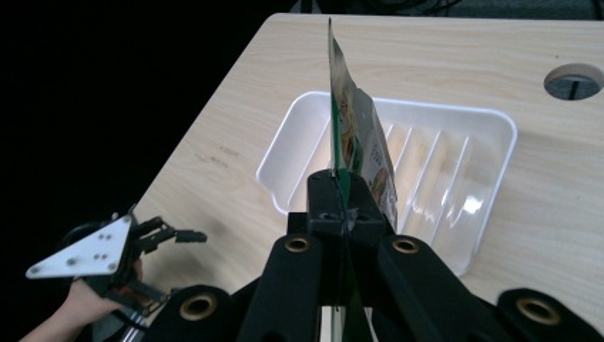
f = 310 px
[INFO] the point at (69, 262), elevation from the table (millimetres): 178
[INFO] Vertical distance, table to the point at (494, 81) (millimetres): 0
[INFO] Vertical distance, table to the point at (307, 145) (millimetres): 51
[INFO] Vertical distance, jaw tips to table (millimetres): 253
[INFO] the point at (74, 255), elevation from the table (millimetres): 176
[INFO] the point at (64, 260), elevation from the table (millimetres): 181
